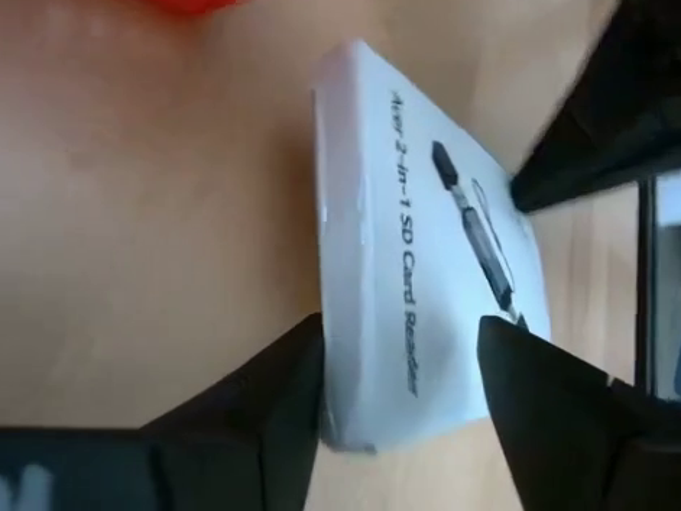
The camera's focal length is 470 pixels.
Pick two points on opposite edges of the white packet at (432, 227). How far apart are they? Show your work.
Actual size ≈ 8.6 cm
Opposite edges: (429, 100), (437, 432)
Size in the image = √((437 − 429)² + (432 − 100)²) = 332 px
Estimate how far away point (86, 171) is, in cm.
8.9
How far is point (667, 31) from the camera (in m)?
0.13
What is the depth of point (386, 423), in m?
0.09
